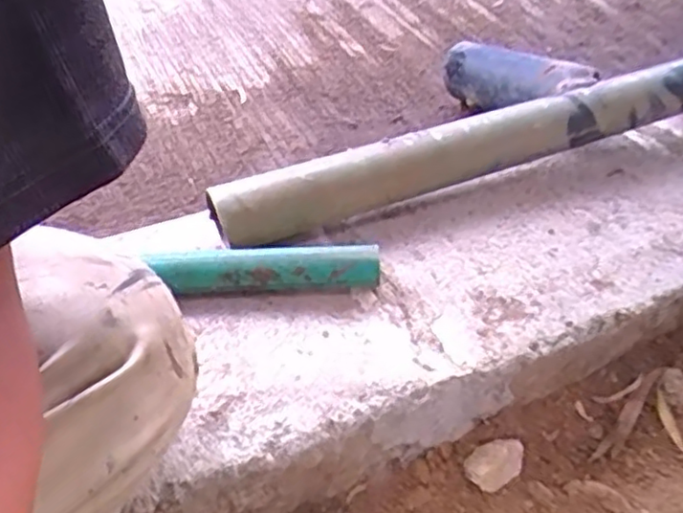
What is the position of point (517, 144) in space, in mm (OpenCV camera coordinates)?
(162, -103, 633)

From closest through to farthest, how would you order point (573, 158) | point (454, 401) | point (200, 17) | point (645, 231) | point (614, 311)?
point (454, 401), point (614, 311), point (645, 231), point (573, 158), point (200, 17)

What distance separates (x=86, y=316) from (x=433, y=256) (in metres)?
0.324

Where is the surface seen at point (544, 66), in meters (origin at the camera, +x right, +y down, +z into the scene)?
(0.224, -0.210, 0.759)

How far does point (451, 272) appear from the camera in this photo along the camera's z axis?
1.842 feet

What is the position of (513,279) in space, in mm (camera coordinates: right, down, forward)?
(139, 19, 558)

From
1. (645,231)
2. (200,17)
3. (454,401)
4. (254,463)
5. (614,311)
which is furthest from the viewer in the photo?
(200,17)

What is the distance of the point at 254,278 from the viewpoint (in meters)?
0.513

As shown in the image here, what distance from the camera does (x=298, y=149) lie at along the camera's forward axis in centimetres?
80.3

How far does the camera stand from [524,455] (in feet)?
1.759

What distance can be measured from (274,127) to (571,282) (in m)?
0.414

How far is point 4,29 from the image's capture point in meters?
0.226

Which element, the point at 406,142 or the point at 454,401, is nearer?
the point at 454,401

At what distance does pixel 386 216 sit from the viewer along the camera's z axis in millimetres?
628

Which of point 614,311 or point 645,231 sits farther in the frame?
point 645,231

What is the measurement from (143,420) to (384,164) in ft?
1.068

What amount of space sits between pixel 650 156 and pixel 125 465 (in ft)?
2.216

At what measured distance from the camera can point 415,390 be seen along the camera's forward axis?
476 millimetres

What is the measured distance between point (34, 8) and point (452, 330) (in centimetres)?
36.5

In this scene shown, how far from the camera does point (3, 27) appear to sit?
22.6 centimetres

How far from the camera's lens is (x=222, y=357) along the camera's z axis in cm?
48.3

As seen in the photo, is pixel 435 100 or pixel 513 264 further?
pixel 435 100

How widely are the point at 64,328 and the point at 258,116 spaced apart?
0.570 m
